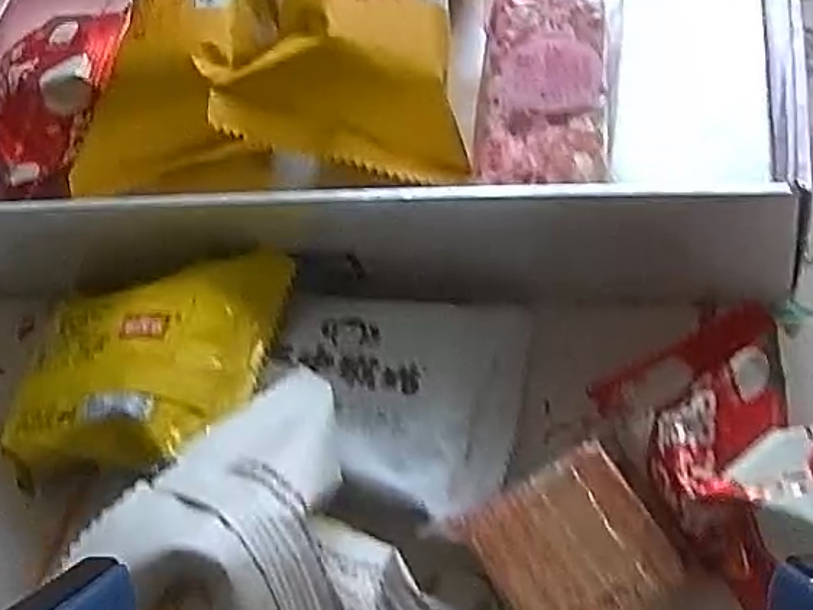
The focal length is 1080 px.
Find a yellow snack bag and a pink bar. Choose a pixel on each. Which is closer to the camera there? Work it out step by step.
Yellow snack bag: at (145, 372), depth ≈ 25.2 cm
Pink bar: at (550, 75), depth ≈ 28.1 cm
Depths: 25.2 < 28.1
Closer: yellow snack bag
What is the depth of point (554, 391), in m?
0.267
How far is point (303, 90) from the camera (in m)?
0.277
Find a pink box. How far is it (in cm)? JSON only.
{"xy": [347, 242], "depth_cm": 26.6}
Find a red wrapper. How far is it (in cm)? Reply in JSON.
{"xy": [716, 451], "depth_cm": 22.2}
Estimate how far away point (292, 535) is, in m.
0.205
